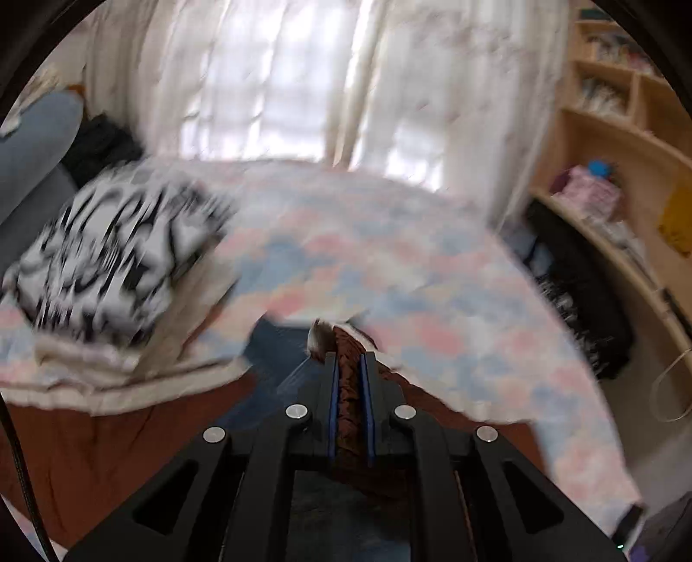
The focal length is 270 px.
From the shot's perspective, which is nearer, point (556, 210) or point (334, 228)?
point (334, 228)

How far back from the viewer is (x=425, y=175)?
45.03 inches

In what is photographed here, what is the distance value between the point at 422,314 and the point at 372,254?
7.15 inches

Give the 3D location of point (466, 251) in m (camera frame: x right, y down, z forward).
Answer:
(0.345, -0.119, 0.691)

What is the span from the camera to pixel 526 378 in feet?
1.281

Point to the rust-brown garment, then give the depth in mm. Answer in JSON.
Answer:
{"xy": [348, 389], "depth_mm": 96}

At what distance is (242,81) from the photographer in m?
0.791

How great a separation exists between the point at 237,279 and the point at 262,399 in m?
0.239

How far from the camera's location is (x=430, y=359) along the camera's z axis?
397mm

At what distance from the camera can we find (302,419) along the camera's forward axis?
0.230 ft

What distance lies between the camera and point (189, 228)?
263mm

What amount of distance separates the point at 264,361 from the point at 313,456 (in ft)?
0.908

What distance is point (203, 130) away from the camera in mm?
925

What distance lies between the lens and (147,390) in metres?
0.234

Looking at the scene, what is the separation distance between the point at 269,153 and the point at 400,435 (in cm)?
124.5

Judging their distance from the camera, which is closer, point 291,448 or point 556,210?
point 291,448

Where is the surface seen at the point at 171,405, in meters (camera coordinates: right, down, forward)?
(-0.203, 0.131, 0.243)

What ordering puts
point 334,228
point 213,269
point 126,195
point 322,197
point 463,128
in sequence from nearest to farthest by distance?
point 126,195, point 213,269, point 334,228, point 322,197, point 463,128
